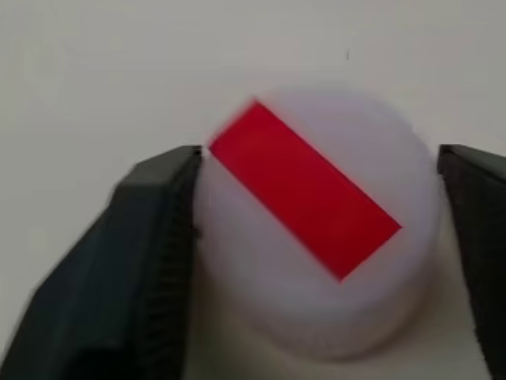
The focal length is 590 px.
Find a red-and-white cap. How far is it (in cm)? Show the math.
Position in the image: (313, 214)
Opposite edges: (317, 87), (317, 356)
Apparent size = 356 - 87 = 269 px
Actual size: about 4.1 cm
Distance from the camera = focal length * actual size / apparent size = 590 * 4.1 / 269 = 9.0 cm
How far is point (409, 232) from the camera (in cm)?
8.4
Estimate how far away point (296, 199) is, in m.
0.086
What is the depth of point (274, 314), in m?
0.085
